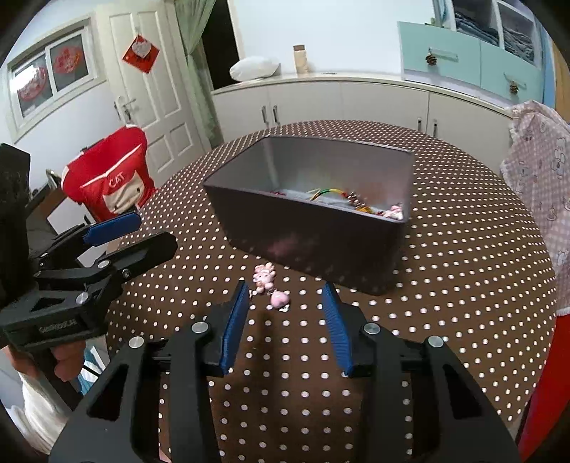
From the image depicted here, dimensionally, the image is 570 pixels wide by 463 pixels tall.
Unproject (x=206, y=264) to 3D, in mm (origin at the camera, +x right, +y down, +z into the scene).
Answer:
(-70, 28, 185)

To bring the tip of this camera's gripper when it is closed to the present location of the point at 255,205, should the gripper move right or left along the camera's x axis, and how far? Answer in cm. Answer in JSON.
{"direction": "left", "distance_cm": 1.9}

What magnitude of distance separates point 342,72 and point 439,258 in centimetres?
134.4

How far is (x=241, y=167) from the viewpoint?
0.621ft

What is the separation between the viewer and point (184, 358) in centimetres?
5.7

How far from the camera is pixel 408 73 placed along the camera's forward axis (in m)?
0.641

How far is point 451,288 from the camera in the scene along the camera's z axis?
0.419 ft

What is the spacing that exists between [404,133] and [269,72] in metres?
1.224

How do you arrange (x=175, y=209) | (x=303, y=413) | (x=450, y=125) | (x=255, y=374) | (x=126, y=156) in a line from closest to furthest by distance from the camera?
(x=303, y=413) < (x=255, y=374) < (x=175, y=209) < (x=450, y=125) < (x=126, y=156)

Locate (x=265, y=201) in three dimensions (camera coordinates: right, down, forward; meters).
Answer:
(-0.012, -0.018, 0.130)

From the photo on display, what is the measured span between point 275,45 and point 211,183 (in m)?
1.554

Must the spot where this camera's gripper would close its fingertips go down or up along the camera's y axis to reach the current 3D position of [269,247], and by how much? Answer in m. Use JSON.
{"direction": "up", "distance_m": 0.025}

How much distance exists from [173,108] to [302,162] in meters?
2.102

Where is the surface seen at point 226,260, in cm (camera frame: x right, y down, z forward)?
(-5.0, 2.5, 18.5)

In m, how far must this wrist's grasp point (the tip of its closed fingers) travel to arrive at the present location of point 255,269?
0.049

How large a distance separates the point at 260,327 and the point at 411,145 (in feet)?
1.150

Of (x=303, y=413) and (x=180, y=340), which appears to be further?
(x=303, y=413)

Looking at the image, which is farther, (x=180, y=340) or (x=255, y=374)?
(x=255, y=374)

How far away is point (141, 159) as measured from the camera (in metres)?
0.786

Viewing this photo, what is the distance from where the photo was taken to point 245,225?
0.160 m

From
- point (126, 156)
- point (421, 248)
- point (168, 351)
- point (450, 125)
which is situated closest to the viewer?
point (168, 351)

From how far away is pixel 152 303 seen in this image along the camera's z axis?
0.160m

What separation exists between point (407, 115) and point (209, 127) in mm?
2110

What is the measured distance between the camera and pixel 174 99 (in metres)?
1.614

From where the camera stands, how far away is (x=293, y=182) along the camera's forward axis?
9.16 inches

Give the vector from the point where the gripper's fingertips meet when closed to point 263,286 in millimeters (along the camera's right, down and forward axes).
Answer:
(-17, 3, 28)

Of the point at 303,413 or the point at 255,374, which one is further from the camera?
the point at 255,374
